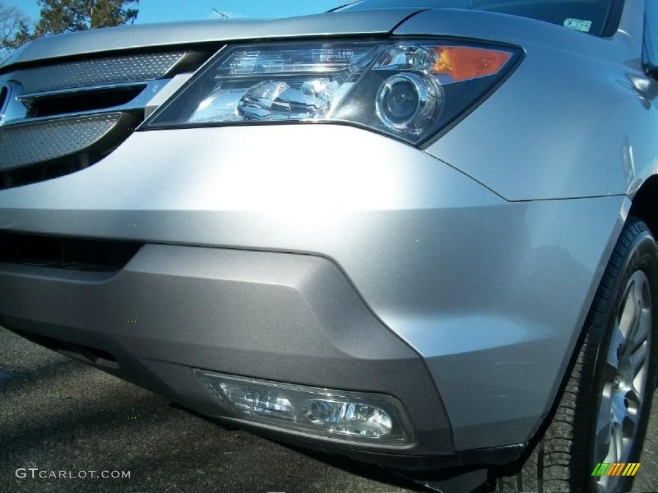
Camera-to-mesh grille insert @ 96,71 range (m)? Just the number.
1.69

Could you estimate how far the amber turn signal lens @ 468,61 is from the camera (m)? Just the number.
1.49

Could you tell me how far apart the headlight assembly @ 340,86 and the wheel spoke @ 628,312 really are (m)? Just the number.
0.72

